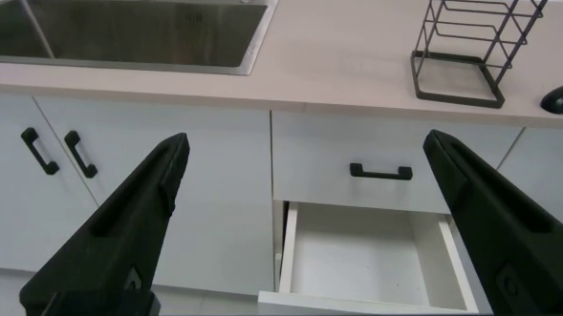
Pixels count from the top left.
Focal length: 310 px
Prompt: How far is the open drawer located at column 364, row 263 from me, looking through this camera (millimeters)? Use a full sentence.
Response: The camera sees the open drawer located at column 364, row 263 at a depth of 698 millimeters.

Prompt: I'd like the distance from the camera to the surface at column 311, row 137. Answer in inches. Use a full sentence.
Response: The surface at column 311, row 137 has a depth from the camera of 19.5 inches.

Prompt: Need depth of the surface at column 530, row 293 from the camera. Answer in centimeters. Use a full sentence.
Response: In this image, the depth of the surface at column 530, row 293 is roughly 7.3 centimeters.

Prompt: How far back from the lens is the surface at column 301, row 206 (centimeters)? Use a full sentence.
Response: The distance from the camera to the surface at column 301, row 206 is 80.3 centimeters.

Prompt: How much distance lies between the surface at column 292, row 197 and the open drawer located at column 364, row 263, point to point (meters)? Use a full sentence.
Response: The Euclidean distance from the surface at column 292, row 197 to the open drawer located at column 364, row 263 measures 0.255 meters.

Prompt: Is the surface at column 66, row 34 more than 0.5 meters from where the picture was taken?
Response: Yes

